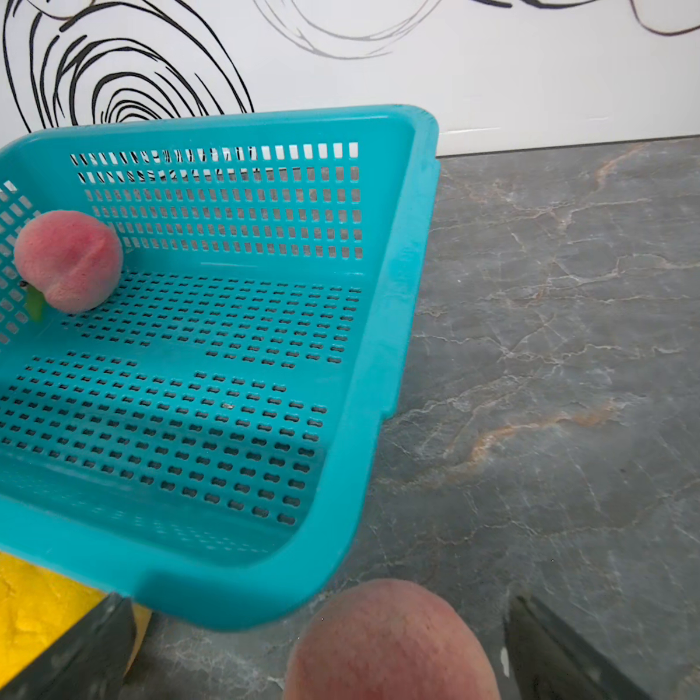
(1) If the gripper swept sideways toward the pink-red round toy peach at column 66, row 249, which of its sides, left or right, would the gripper reach first, as seen from the camera?
Solution: Right.
(2) If the left and right halves of the photo were swapped, would the pink-red round toy peach end up in the left half?
Solution: No.
